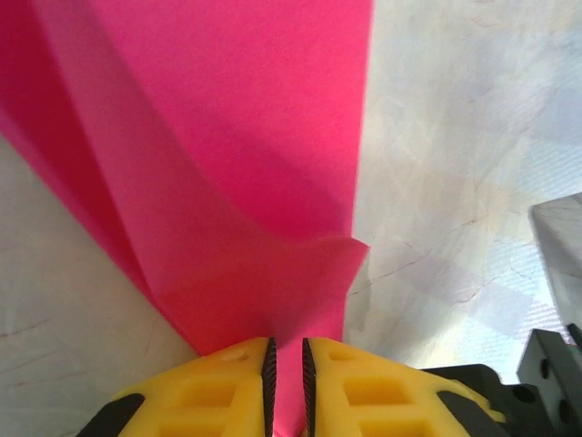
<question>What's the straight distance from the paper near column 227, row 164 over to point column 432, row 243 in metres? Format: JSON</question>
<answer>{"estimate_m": 0.101}</answer>
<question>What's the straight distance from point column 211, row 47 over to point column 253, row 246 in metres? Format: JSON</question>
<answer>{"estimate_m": 0.041}</answer>
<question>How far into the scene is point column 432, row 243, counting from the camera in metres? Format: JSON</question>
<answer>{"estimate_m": 0.142}</answer>
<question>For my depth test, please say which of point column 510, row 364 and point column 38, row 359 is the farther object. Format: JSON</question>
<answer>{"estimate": "point column 510, row 364"}</answer>
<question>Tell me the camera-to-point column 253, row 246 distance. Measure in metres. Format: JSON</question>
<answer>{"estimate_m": 0.082}</answer>
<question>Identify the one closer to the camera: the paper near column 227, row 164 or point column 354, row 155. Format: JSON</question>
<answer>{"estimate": "paper near column 227, row 164"}</answer>
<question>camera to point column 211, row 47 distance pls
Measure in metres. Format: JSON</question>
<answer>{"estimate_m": 0.063}</answer>
